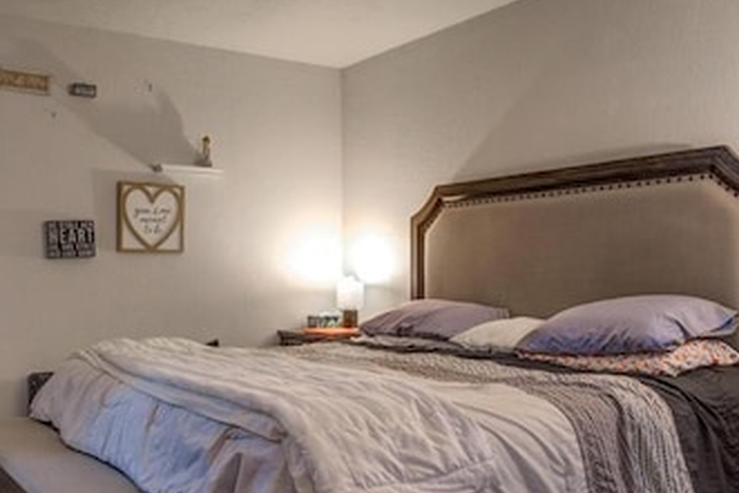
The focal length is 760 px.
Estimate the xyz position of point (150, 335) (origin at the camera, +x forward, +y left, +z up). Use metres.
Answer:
(4.51, 1.35, -0.55)

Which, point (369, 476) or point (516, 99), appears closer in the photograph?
point (369, 476)

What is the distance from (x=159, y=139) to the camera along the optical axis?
458 centimetres

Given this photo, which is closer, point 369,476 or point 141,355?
point 369,476

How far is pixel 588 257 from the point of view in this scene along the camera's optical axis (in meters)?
3.73

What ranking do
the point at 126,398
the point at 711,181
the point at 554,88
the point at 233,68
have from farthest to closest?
the point at 233,68, the point at 554,88, the point at 711,181, the point at 126,398

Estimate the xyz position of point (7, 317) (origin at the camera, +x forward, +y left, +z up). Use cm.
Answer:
(400, 202, -40)

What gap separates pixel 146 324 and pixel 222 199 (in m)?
0.95

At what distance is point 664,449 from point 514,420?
60cm

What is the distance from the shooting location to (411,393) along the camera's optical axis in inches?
80.2

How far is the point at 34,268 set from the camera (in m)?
4.10

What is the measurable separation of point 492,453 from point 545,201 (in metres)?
2.19

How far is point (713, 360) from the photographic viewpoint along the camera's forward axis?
9.97 feet

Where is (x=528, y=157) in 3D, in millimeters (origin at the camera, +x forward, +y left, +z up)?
(4136, -814, 467)

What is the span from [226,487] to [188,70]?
137 inches

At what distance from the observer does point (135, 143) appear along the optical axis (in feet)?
14.7

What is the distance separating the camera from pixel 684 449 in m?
2.52

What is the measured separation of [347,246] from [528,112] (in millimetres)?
1695

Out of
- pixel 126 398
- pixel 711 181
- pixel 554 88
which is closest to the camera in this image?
pixel 126 398

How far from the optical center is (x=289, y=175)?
5.14 meters

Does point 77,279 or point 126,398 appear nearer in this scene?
point 126,398

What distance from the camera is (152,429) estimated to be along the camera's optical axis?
2147 mm

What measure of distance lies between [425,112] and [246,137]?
3.83 feet
